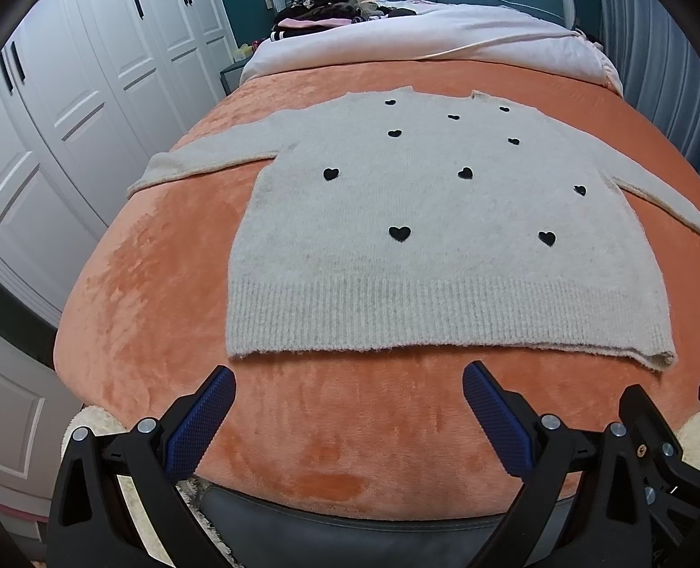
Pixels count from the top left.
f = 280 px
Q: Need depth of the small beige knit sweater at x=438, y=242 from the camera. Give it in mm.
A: 243
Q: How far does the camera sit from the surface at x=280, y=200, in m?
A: 0.30
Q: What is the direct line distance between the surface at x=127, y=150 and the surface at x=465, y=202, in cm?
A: 135
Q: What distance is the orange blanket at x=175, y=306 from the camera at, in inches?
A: 10
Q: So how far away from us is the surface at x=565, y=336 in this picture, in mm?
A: 173
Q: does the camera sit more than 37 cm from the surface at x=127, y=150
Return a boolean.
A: True
